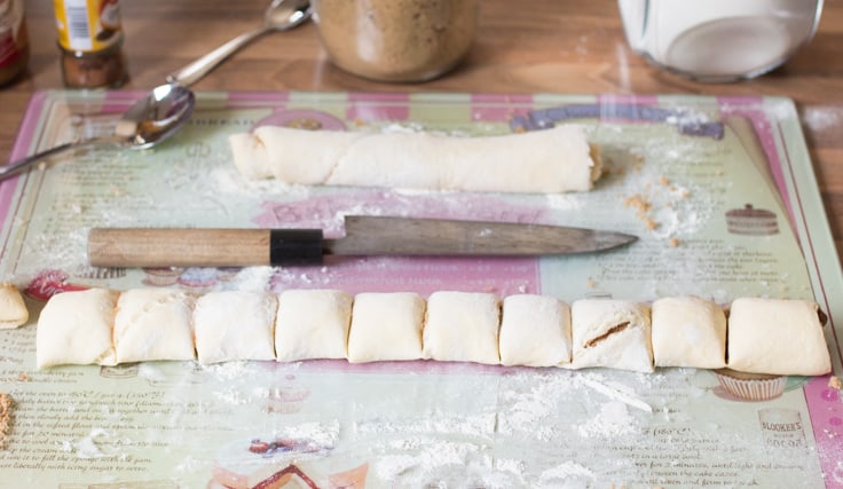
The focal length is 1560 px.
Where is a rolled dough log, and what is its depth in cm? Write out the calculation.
Pixel: (422, 159)
Endpoints: (233, 152), (600, 163)
Size in pixels = sqrt((600 - 233)^2 + (163 - 152)^2) = 367 px
Physical size ≈ 20.6 cm
Depth = focal length * physical size / size in pixels = 1560 * 20.6 / 367 = 87.6 cm
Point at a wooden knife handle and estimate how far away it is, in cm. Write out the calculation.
Pixel: (201, 246)
Endpoints: (88, 246), (322, 246)
Size in pixels = 322 - 88 = 234 px
Physical size ≈ 12.4 cm
Depth = focal length * physical size / size in pixels = 1560 * 12.4 / 234 = 82.7 cm
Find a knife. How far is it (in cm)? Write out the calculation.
Pixel: (349, 243)
Endpoints: (88, 247), (633, 238)
Size in pixels = sqrt((633 - 88)^2 + (247 - 238)^2) = 545 px
Physical size ≈ 29.1 cm
Depth = focal length * physical size / size in pixels = 1560 * 29.1 / 545 = 83.3 cm
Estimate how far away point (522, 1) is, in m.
1.035
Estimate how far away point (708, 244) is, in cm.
84.8
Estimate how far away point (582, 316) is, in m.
0.784
